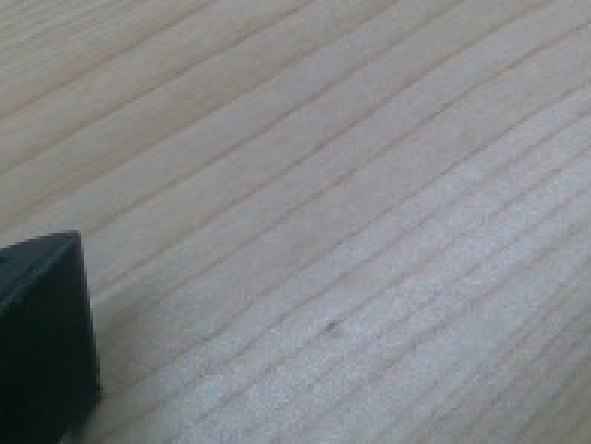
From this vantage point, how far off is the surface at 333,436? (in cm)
Approximately 9.2 centimetres.

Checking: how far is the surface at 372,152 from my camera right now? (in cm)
About 11.2 centimetres from the camera.

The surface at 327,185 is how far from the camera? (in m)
Its depth is about 0.110 metres.

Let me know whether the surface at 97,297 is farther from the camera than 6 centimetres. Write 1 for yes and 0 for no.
1

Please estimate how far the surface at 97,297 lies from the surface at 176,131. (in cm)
Around 3.2 centimetres, point to point.

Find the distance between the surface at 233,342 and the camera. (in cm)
Approximately 9.9 centimetres.

